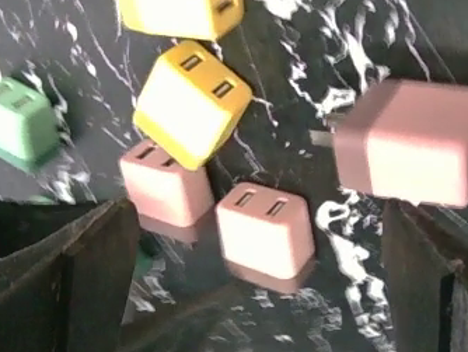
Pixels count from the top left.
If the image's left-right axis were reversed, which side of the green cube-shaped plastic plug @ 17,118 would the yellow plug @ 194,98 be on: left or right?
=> left
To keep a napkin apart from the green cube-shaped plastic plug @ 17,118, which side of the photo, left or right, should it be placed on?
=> right
